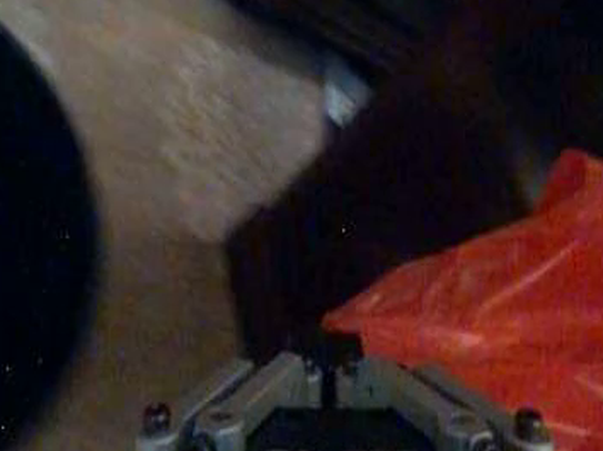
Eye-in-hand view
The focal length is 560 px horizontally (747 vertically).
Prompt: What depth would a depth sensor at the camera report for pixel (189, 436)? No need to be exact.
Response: 137 millimeters

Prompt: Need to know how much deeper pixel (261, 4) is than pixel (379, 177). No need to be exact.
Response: 452 millimeters

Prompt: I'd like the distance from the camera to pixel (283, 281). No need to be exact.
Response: 671 millimeters

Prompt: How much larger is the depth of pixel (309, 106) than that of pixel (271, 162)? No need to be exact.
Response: 138 millimeters

